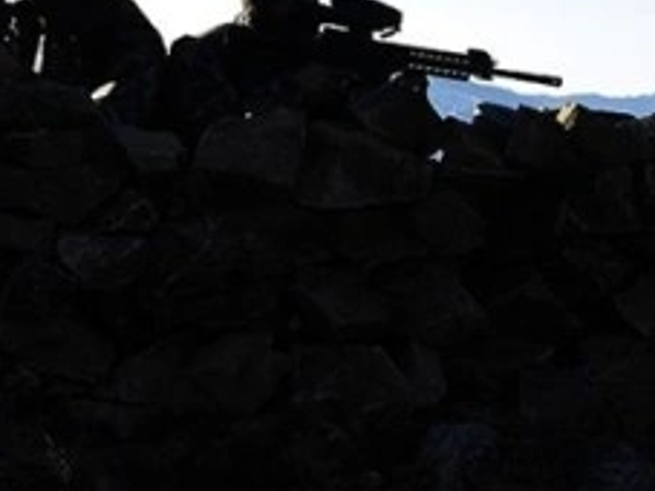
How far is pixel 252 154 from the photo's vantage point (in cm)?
747

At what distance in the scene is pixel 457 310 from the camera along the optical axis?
297 inches

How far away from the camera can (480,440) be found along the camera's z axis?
7049 millimetres

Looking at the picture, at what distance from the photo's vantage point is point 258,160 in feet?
24.4

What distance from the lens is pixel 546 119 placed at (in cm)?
801

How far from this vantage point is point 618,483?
687 centimetres
